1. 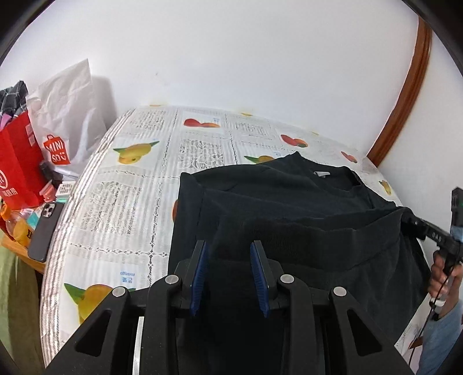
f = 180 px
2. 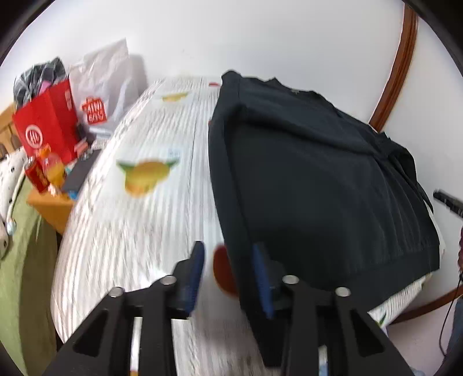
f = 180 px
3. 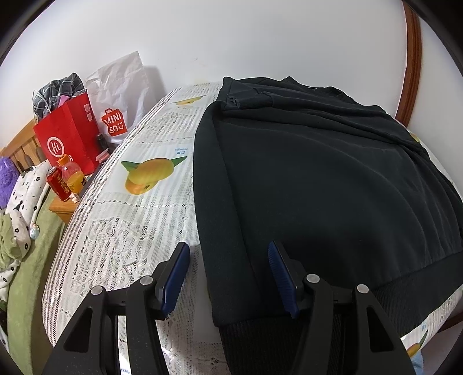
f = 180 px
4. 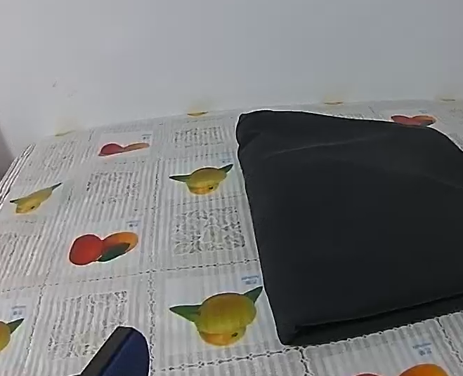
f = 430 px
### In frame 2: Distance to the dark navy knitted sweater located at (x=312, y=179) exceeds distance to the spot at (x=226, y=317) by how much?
3.9 inches.

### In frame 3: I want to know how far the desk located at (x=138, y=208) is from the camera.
5.7 inches.

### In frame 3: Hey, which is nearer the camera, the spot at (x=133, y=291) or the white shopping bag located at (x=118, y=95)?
The spot at (x=133, y=291).

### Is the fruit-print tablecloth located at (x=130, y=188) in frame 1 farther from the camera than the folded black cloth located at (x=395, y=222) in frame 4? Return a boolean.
False

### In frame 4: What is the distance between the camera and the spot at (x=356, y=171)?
16.4 inches.

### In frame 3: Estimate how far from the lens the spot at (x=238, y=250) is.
4.4 inches.

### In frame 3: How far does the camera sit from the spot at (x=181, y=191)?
6.2 inches.

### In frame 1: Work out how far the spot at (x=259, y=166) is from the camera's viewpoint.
10.1 inches.

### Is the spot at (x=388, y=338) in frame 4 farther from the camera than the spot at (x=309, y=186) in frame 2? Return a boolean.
True

